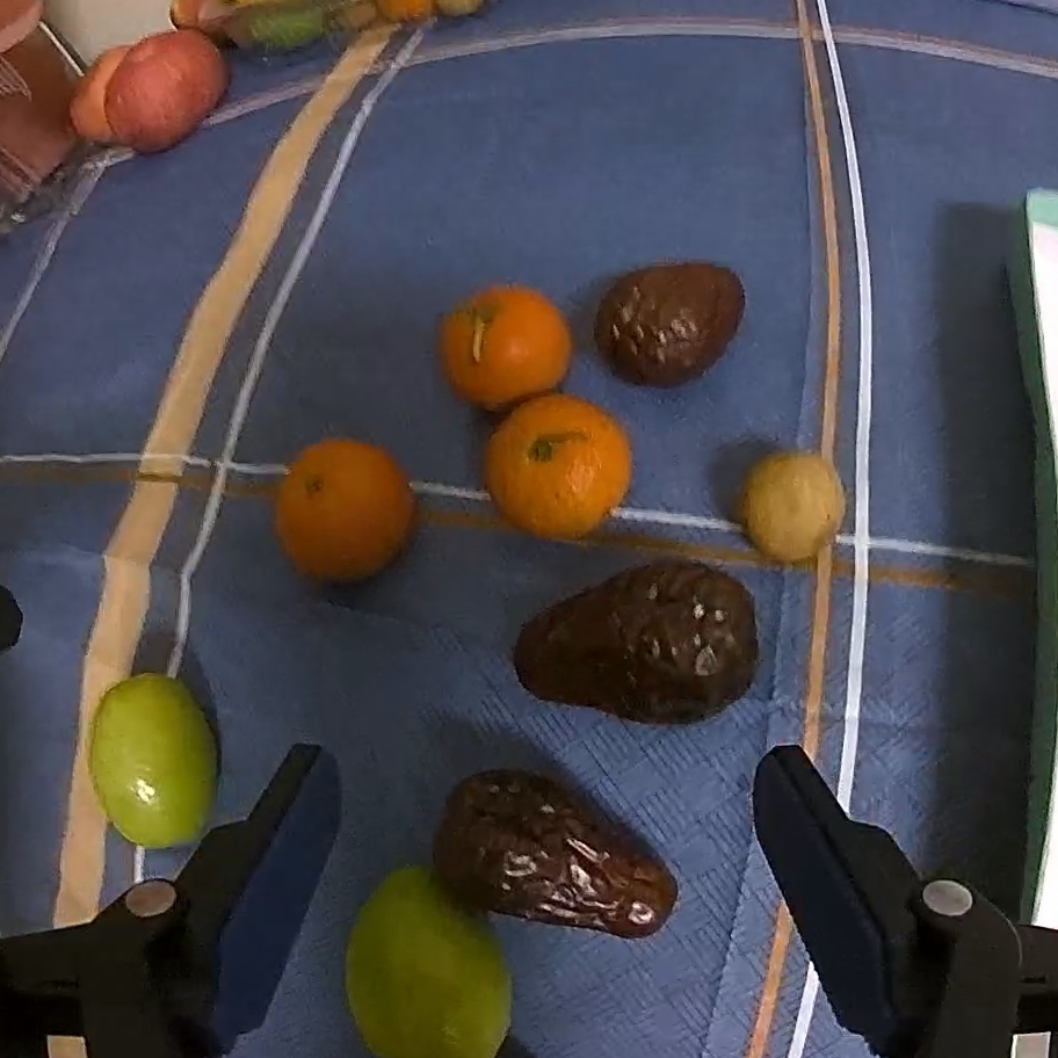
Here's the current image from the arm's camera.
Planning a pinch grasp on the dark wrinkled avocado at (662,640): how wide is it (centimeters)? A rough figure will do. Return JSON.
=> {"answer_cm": 3}
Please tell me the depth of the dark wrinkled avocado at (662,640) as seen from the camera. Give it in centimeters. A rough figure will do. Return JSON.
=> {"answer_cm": 14}
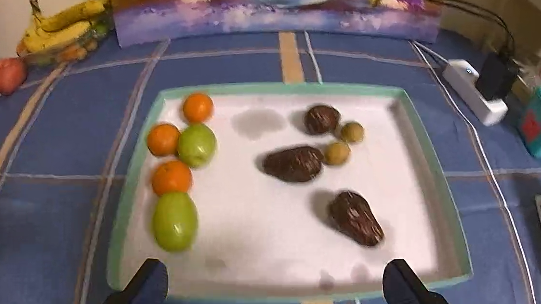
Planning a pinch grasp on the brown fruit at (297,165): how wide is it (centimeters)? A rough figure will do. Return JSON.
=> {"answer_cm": 3}
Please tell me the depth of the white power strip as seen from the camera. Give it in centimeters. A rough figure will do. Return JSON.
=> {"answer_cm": 37}
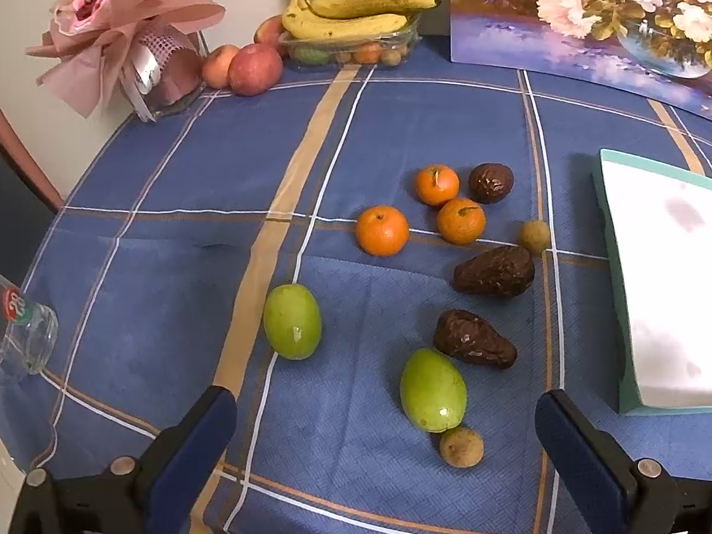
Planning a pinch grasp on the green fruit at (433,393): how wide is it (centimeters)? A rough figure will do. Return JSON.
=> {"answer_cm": 4}
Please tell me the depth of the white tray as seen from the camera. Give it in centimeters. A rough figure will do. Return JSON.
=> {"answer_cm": 21}
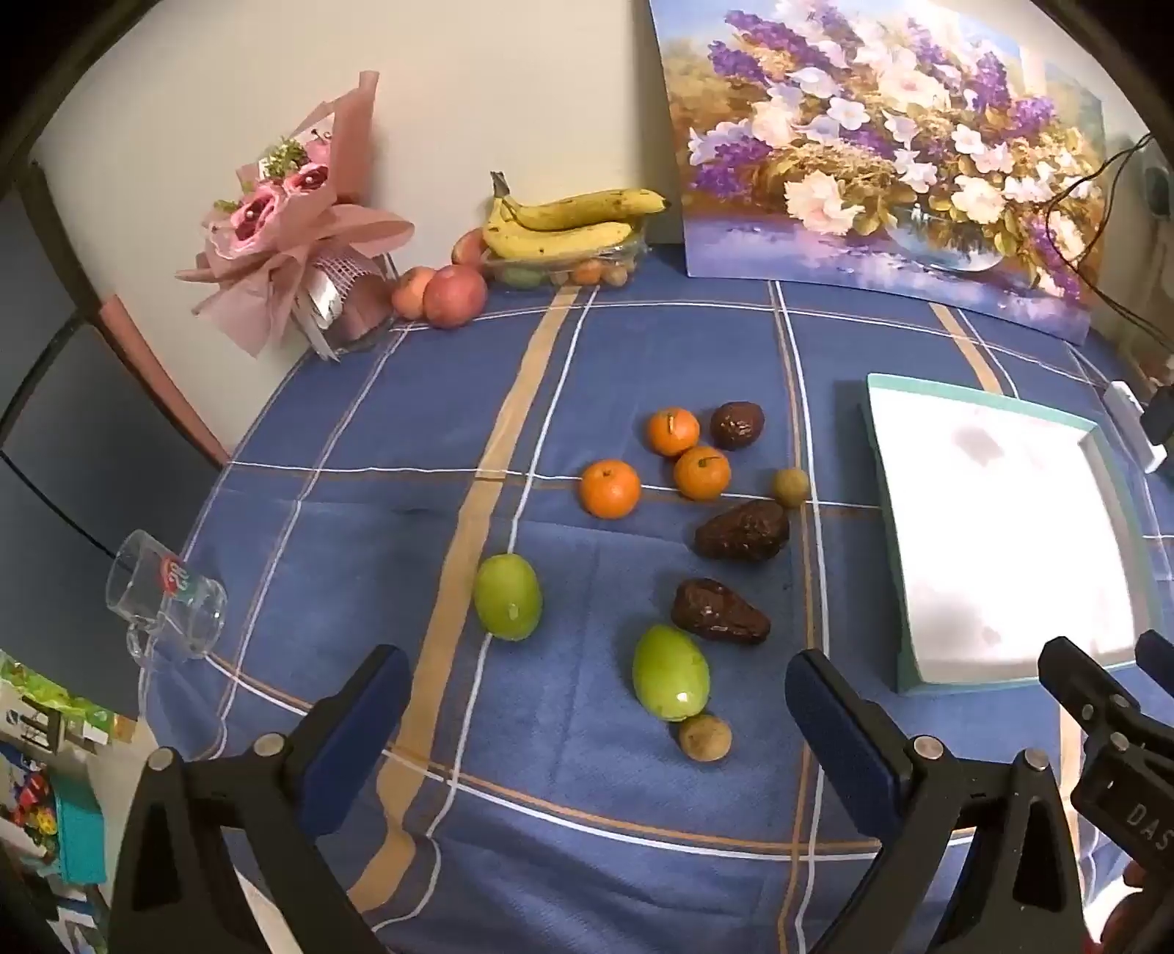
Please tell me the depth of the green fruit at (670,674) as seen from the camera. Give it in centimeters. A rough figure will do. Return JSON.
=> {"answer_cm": 21}
